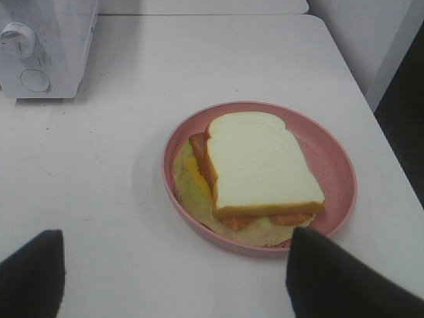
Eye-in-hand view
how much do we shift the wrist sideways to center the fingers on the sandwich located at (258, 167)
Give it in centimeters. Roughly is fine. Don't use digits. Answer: right nine centimetres
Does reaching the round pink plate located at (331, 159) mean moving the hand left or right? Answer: right
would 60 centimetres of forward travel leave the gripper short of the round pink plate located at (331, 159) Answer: no
